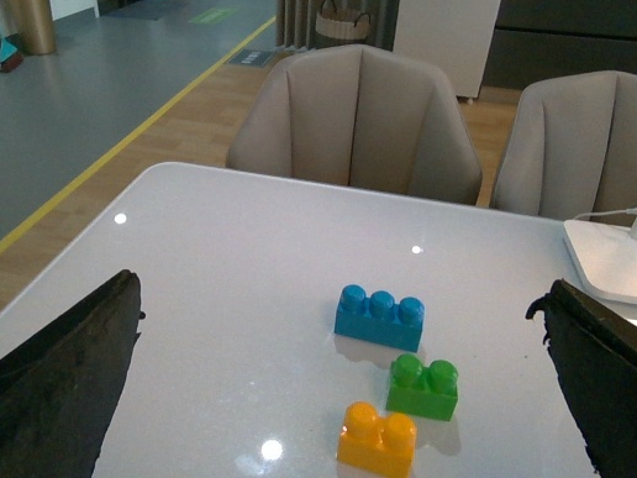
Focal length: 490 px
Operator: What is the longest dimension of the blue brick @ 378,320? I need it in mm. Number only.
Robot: 92
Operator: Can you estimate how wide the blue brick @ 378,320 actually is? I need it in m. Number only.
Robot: 0.061
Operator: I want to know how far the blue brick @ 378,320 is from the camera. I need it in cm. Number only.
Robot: 53.6
